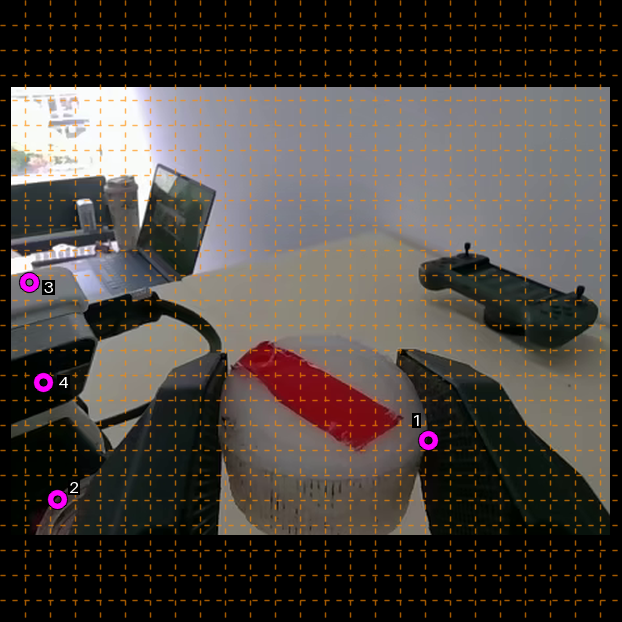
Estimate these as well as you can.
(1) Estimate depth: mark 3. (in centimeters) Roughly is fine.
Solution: 14 cm
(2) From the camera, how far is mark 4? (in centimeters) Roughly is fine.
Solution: 15 cm
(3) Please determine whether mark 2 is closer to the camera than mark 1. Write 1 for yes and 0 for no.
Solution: 0
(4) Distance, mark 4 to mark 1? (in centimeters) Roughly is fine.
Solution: 11 cm
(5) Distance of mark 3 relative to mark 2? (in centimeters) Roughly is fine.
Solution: 6 cm
